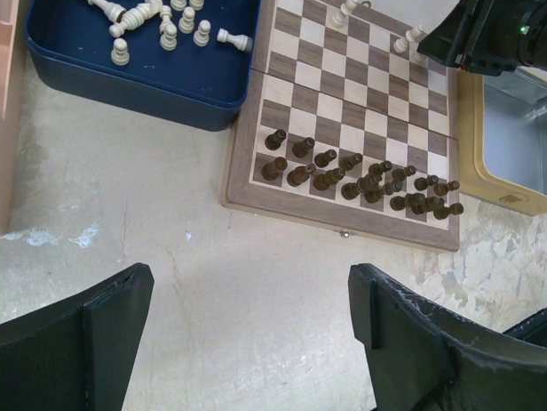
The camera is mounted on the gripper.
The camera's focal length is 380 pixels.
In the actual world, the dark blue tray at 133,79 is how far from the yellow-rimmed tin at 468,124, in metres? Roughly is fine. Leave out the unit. 0.40
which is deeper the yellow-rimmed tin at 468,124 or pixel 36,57 yellow-rimmed tin at 468,124
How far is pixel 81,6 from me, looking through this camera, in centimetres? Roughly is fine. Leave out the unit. 37
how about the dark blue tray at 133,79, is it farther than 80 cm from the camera Nope
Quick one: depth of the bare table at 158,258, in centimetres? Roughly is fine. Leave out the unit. 35
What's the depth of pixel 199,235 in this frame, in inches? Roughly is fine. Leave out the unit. 14
